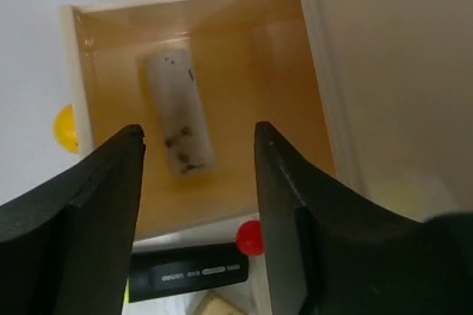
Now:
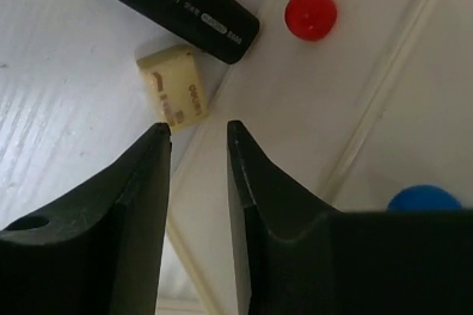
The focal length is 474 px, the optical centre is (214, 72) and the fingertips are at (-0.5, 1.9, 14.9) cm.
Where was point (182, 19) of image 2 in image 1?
[195, 281]
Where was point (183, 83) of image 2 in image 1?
out of view
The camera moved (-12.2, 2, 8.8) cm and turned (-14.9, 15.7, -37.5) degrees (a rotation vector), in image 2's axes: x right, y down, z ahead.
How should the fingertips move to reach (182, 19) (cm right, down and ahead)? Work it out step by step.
Same point in image 1: (195, 281)
Lens distortion: small
Corrected for the turn = (195, 281) rotated by (14.9, -15.7, 37.5) degrees = (-14, 69)
Shift in x = -14 - 182 = -196 px
Pixels from centre = -14 - 214 = -228 px
Depth = (focal length · move right - pixels from centre · move ahead) / shift = (474 · (-12.2) - (-228) · 8.8) / (-196) = (-5782.8 - (-2006.4)) / (-196) = -3776.4 / (-196) = 19.3 cm
Right of the camera = (x - centre x) · depth / focal length = (182 - 214) · 19.3 / 474 = -1.3 cm
Down from the camera = (y - centre y) · depth / focal length = (19 - 72) · 19.3 / 474 = -2.2 cm
From the fingertips = (right, down, depth) - fingertips = (-1.3, -2.2, 19.3) - (-0.5, 1.9, 14.9) = (-0.8, -4.1, 4.4) cm
Between the fingers? no
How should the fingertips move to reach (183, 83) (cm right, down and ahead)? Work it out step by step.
Same point in image 1: out of view, so can't triangulate
Depth by eye ≈ 19.6 cm
Right of the camera = (x - centre x) · depth / focal length = (183 - 214) · 19.6 / 474 = -1.3 cm
Down from the camera = (y - centre y) · depth / focal length = (83 - 72) · 19.6 / 474 = 0.5 cm
From the fingertips = (right, down, depth) - fingertips = (-1.3, 0.5, 19.6) - (-0.5, 1.9, 14.9) = (-0.8, -1.4, 4.7) cm
Between the fingers? no
